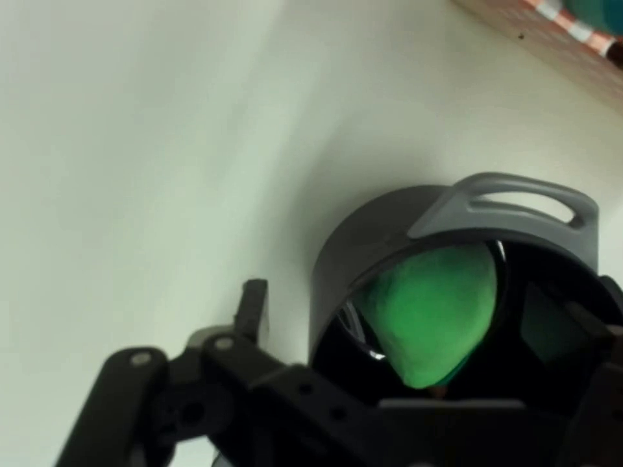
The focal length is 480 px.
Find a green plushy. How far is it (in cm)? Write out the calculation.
Position in the image: (435, 305)
Edges: (380, 347), (496, 278)
Size in pixels = √((496 − 380)² + (347 − 278)²) = 135 px
Real size ≈ 5.3 cm
Depth = focal length × real size ÷ size in pixels = 480 × 5.3 ÷ 135 = 18.8 cm
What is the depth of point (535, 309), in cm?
15.1
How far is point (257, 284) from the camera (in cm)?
15.0
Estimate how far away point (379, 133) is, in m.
0.220
